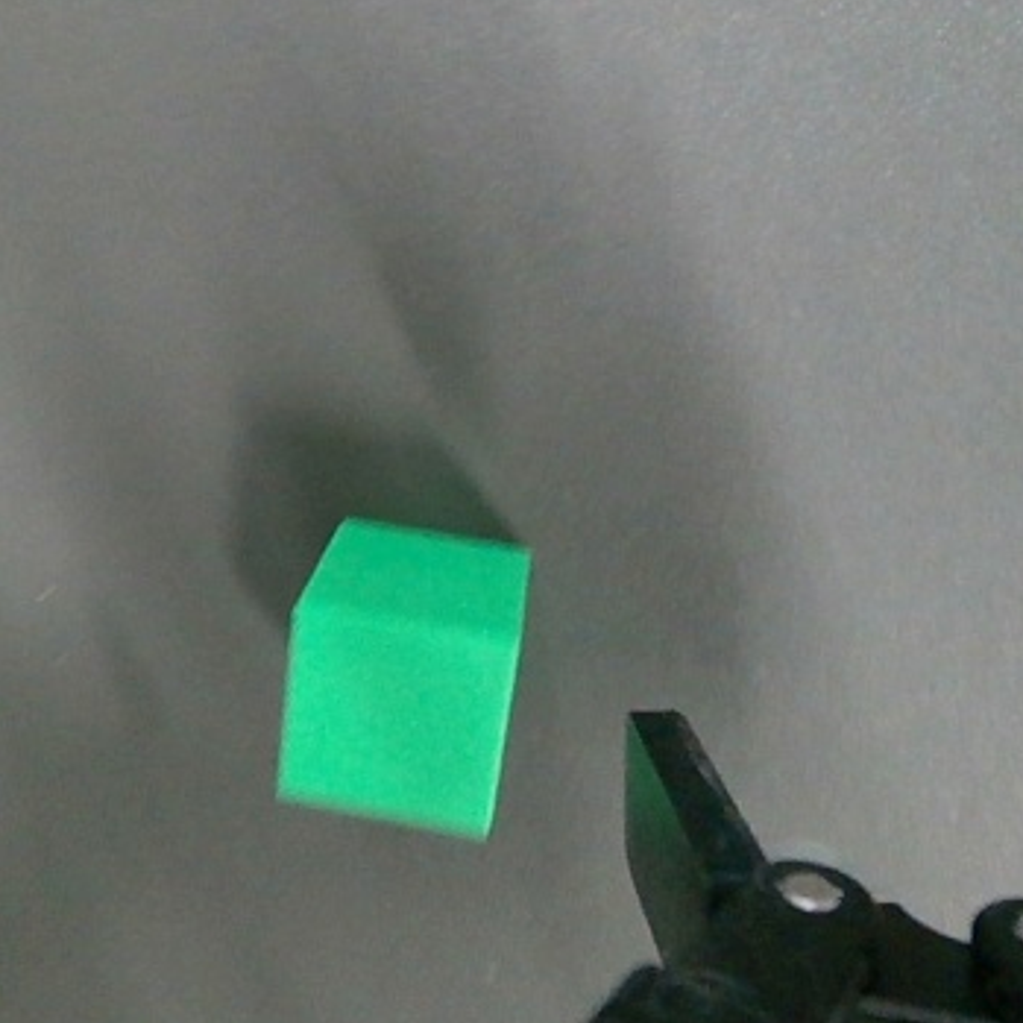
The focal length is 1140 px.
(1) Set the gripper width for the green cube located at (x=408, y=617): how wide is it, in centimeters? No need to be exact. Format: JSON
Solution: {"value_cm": 3}
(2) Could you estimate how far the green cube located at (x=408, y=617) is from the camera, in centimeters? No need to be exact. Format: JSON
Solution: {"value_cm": 18}
